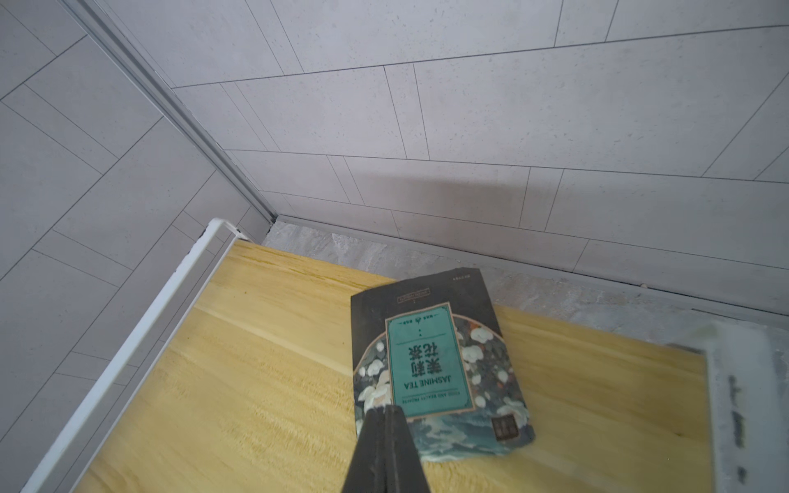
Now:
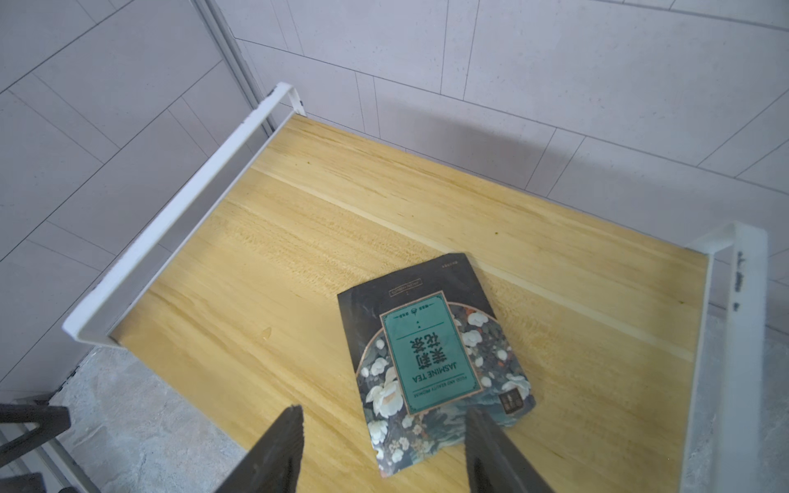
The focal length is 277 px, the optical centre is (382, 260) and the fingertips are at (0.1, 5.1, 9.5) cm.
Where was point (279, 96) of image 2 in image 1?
[210, 234]
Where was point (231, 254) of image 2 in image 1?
[165, 413]
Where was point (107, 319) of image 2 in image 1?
out of view
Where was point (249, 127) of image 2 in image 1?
[181, 275]
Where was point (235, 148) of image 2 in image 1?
[166, 301]
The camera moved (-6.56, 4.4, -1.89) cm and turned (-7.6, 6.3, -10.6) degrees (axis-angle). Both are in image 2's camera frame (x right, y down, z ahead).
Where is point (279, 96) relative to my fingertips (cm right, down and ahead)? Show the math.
In image 1: (210, 234)
Lens distortion: small
Without the rotation = (210, 234) rotated by (7.6, -6.3, 10.6) degrees = (171, 155)
Disparity in x = 171 - 279 = -108 px
Pixels from centre = 171 - 382 = -211 px
Depth = (focal length × move right - pixels from centre × move ahead) / disparity = (277 × (-6.56) - (-211) × (-1.89)) / (-108) = (-1817.12 - 398.79) / (-108) = -2215.91 / (-108) = 20.5 cm
Right of the camera ≈ -7.7 cm
Down from the camera ≈ -11.4 cm
From the fingertips = (right, down, depth) - fingertips = (-7.7, -11.4, 20.5) - (0.1, 5.1, 9.5) = (-7.8, -16.5, 11.0) cm
Between the fingers? no
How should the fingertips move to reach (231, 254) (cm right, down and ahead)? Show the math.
In image 1: (165, 413)
Lens distortion: small
Without the rotation = (165, 413) rotated by (7.6, -6.3, 10.6) degrees = (102, 335)
Disparity in x = 102 - 231 = -129 px
Pixels from centre = 102 - 382 = -280 px
Depth = (focal length × move right - pixels from centre × move ahead) / disparity = (277 × (-6.56) - (-280) × (-1.89)) / (-129) = (-1817.12 - 529.2) / (-129) = -2346.32 / (-129) = 18.2 cm
Right of the camera = (x - centre x) × depth / focal length = (231 - 382) × 18.2 / 277 = -9.9 cm
Down from the camera = (y - centre y) × depth / focal length = (254 - 260) × 18.2 / 277 = -0.4 cm
From the fingertips = (right, down, depth) - fingertips = (-9.9, -0.4, 18.2) - (0.1, 5.1, 9.5) = (-10.0, -5.5, 8.7) cm
Between the fingers? no
